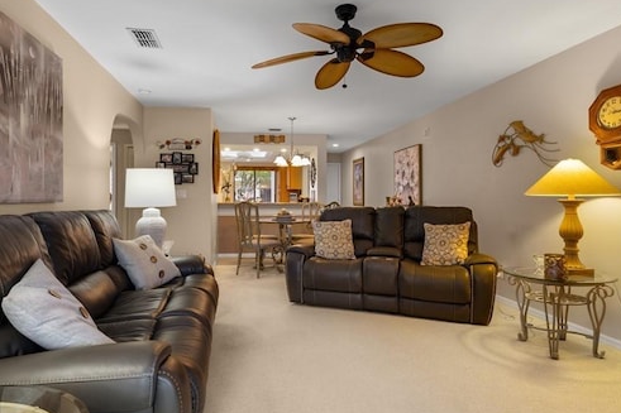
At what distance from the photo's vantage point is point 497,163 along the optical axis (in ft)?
14.1

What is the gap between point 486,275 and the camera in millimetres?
3418

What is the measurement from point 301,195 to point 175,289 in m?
8.53

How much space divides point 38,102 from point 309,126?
4767 millimetres

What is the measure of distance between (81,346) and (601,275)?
3239mm

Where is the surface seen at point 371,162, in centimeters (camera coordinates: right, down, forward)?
(129, -95, 848)

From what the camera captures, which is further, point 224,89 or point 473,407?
point 224,89

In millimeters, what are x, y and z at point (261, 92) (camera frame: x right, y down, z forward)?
(-585, -1335, 4588)

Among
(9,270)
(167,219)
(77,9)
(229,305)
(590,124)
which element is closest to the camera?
(9,270)

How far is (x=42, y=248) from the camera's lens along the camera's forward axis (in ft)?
6.24

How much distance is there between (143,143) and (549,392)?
4.97 meters

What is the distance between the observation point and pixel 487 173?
14.8 ft

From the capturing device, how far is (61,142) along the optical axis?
2.77 meters

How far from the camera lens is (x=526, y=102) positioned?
387 cm

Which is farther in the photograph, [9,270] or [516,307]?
[516,307]

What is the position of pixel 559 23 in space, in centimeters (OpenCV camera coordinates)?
(178, -131, 289)

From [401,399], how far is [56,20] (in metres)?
3.33

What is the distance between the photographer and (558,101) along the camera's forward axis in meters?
3.50

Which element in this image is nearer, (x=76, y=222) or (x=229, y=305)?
(x=76, y=222)

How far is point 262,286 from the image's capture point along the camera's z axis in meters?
4.90

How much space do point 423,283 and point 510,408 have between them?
1.55 meters

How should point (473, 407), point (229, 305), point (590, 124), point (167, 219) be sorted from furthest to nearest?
point (167, 219)
point (229, 305)
point (590, 124)
point (473, 407)

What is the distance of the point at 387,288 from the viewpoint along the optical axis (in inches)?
148
